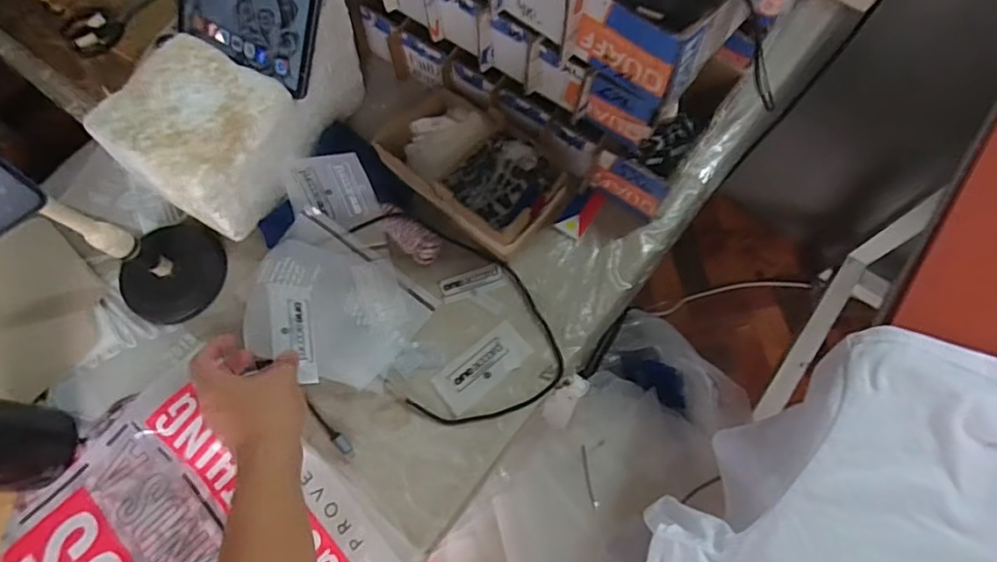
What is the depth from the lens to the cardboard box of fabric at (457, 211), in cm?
59.1
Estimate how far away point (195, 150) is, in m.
0.511
